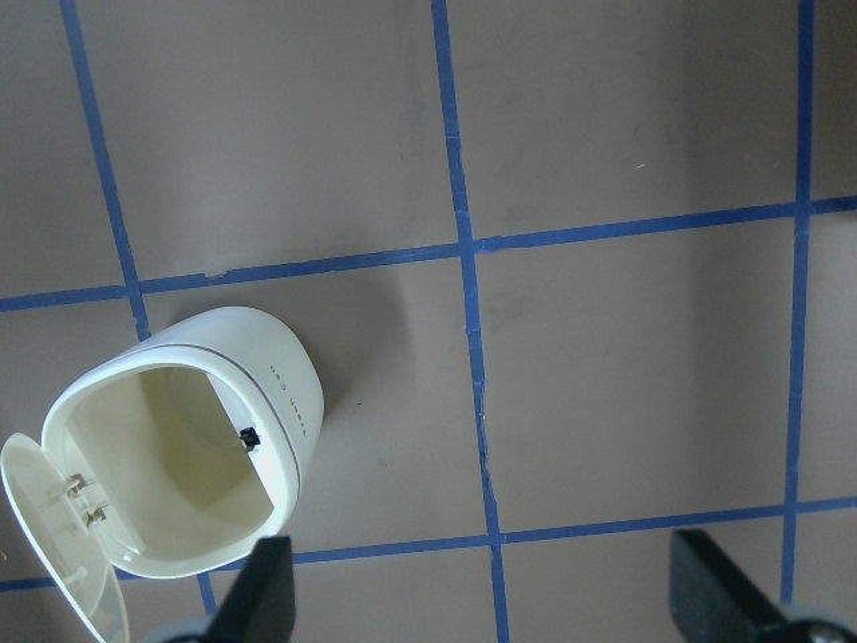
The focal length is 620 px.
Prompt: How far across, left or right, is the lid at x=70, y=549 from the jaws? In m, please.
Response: left 0.197m

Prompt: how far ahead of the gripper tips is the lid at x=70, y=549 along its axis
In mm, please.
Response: about 150mm

